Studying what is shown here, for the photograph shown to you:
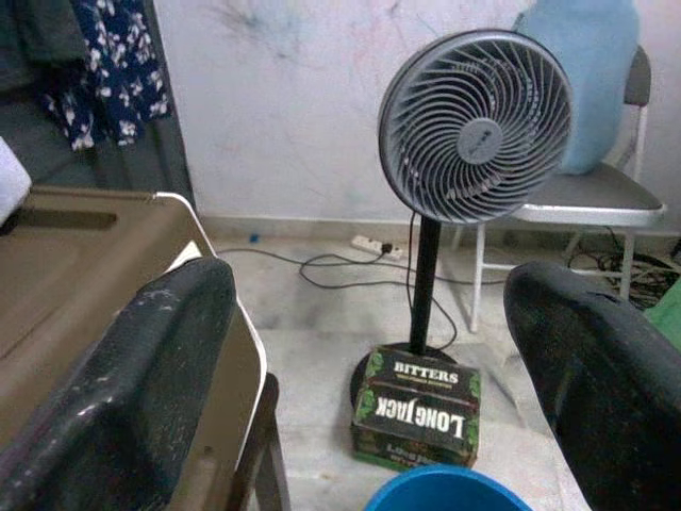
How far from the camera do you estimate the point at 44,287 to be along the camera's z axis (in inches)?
10.58

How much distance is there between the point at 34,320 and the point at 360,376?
2.857 ft

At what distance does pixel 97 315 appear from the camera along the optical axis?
0.241 m

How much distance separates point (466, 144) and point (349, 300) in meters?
0.755

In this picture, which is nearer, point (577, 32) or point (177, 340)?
point (177, 340)

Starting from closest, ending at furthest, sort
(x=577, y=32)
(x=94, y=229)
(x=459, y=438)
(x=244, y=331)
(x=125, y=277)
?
(x=125, y=277), (x=94, y=229), (x=244, y=331), (x=459, y=438), (x=577, y=32)

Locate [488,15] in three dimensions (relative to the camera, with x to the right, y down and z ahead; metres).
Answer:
(0.401, -0.658, 1.176)

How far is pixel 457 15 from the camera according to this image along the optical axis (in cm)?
117.9

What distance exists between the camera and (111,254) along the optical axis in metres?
0.273

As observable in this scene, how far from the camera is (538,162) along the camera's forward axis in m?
0.604

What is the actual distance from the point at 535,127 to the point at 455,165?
11.5cm

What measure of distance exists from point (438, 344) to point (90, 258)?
97.8cm

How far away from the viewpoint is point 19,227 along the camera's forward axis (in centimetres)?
32.6

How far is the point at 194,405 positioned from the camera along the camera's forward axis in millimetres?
78

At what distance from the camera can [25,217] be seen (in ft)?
1.073

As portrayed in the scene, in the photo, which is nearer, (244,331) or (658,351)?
(658,351)

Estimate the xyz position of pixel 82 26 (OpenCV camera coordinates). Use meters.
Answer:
(-0.451, -0.400, 0.751)

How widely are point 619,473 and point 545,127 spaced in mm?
602

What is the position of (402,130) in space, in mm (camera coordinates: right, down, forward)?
(80, -166, 572)

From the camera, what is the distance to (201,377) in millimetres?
83

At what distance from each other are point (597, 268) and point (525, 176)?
97.7 cm

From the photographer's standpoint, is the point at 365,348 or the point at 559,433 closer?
the point at 559,433

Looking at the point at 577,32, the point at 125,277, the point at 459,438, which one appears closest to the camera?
the point at 125,277
